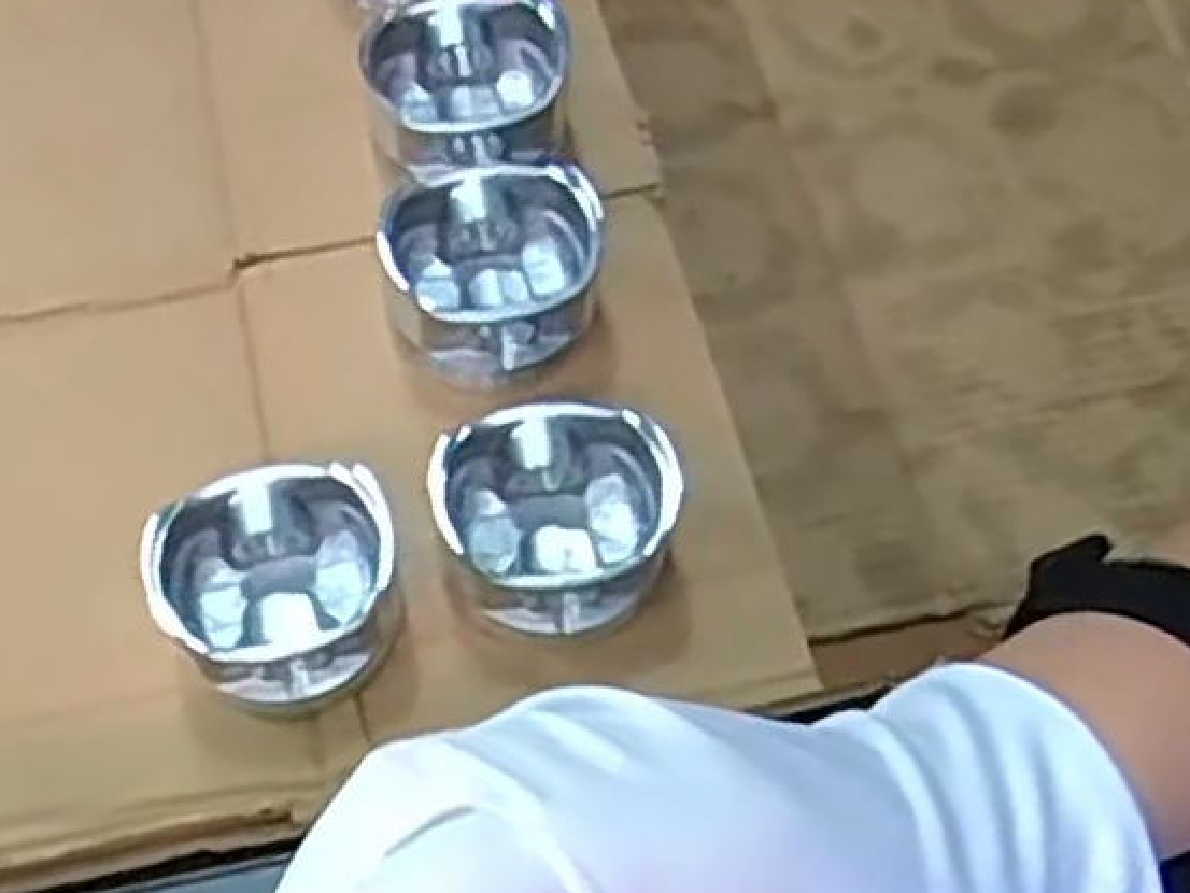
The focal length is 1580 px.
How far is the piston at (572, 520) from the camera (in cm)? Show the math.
Edge pixels: (427, 493), (686, 493)
Actual size ≈ 8.4 cm
Size in pixels = 686 - 427 = 259 px
Distance from the camera = focal length · actual size / size in pixels = 1580 · 8.4 / 259 = 51.2 cm
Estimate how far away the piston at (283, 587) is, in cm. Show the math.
Edge pixels: (142, 587), (398, 587)
Actual size ≈ 8.2 cm
Size in pixels = 398 - 142 = 256 px
Distance from the camera = focal length · actual size / size in pixels = 1580 · 8.2 / 256 = 50.6 cm
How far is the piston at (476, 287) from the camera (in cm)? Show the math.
Edge pixels: (377, 255), (605, 255)
Actual size ≈ 8.0 cm
Size in pixels = 605 - 377 = 228 px
Distance from the camera = focal length · actual size / size in pixels = 1580 · 8.0 / 228 = 55.4 cm
